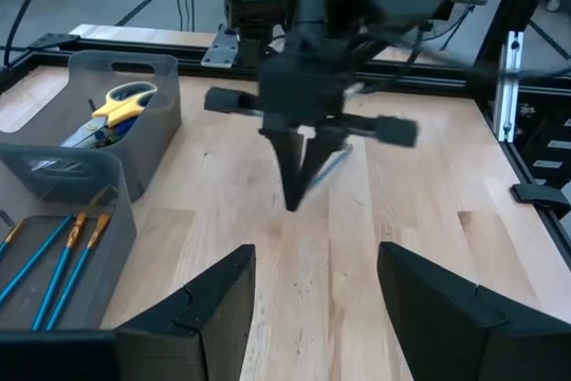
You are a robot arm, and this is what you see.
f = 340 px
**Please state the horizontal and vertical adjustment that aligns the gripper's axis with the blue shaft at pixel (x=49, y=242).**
left by 23.3 centimetres / down by 9.8 centimetres

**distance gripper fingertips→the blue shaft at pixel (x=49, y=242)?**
31.7 centimetres

